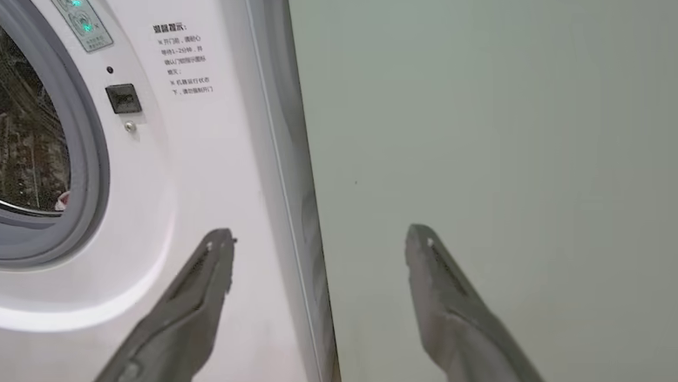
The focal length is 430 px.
What's the spatial distance between point (305, 228) and point (72, 335) in millimetres? Leave out the unit. 310
So how much further back is point (72, 335) than point (247, 48), then in millimetres? Leave out the unit. 189
Roughly how far is the pale green cabinet @ (586, 118) from point (559, 139) in the actual scene in millimetres? Leave out the unit. 21
the depth at point (618, 42) in millimetres? Leave out the unit. 260
Tell me which of point (380, 167) and point (305, 228) is more distant from the lens. point (305, 228)
Depth estimate for the pale green cabinet @ (586, 118), please. Answer in millimetres. Leave out the unit. 290
Depth estimate for point (559, 139), please. Answer in millimetres. Leave out the unit. 298
Depth to point (346, 64), please. Answer in millimetres. Leave out the unit. 275
